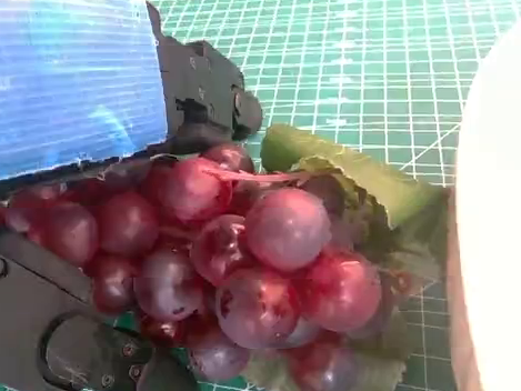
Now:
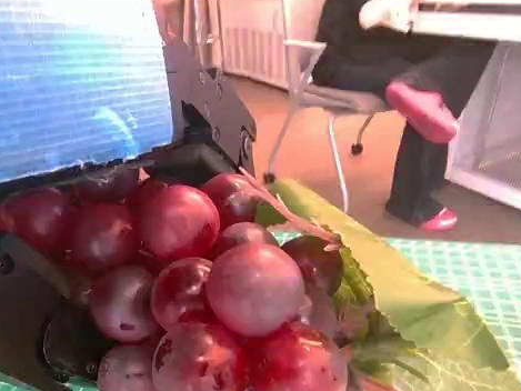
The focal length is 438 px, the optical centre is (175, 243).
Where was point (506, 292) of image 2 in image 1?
[508, 15]
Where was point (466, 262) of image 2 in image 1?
out of view
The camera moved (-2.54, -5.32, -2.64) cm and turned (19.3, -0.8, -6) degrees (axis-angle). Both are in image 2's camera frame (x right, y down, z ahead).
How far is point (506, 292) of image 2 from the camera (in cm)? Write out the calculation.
Match in image 1: (508, 15)
Lens distortion: small
With the camera's turn undone = (508, 15) rotated by (-19.3, 0.8, 6) degrees = (499, 210)
Shift in y = 210 − 292 = -82 px
Pixels from centre = 210 − 243 = -33 px
Depth = (focal length × move down − pixels from centre × move ahead) / shift = (438 × (-5.32) − (-33) × (-2.64)) / (-82) = (-2330.16 − 87.12) / (-82) = -2417.28 / (-82) = 29.5 cm
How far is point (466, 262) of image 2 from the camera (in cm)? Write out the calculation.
Match in image 1: out of view, so can't triangulate
Estimated depth ≈ 31.9 cm
